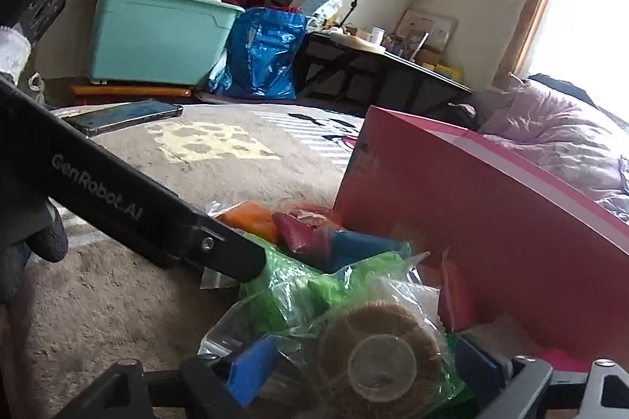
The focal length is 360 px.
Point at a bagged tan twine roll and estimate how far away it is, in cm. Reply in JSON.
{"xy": [378, 361], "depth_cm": 14.1}
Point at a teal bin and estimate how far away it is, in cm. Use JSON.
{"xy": [158, 43], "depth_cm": 82.2}
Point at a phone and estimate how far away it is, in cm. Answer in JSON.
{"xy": [123, 114], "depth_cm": 36.1}
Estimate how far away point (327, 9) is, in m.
1.414
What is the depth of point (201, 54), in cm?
94.2
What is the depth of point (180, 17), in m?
0.813
